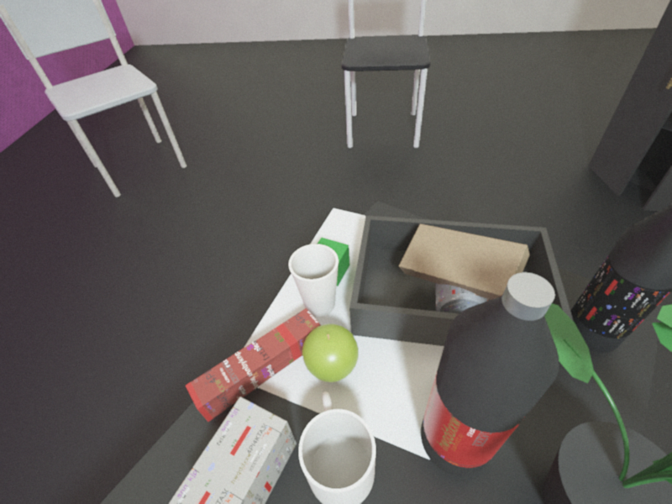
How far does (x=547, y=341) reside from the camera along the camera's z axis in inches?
11.11

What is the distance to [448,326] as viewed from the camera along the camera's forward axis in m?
0.54

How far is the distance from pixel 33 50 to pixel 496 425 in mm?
2407

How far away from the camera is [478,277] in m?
0.53

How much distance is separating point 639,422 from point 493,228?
1.063 feet

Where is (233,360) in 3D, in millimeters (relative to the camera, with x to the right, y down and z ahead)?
(-142, 152, 530)

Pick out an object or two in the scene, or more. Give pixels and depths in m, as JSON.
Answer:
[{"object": "box", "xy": [464, 260], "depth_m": 0.553}, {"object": "mug", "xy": [338, 455], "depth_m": 0.480}, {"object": "bottle", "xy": [490, 375], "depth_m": 0.290}]

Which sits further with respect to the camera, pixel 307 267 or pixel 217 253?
pixel 217 253

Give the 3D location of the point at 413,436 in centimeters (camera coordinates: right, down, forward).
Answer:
(10.1, 23.9, 49.3)

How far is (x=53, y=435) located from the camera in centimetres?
118.6

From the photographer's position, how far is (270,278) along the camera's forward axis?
1.57 m

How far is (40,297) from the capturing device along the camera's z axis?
1.57 m

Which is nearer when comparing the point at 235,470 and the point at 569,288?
the point at 235,470

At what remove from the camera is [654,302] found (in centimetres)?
46.6

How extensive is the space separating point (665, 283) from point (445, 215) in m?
1.35

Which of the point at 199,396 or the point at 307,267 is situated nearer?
the point at 199,396

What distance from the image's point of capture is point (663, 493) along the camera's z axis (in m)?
0.35

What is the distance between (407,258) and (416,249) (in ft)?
0.07
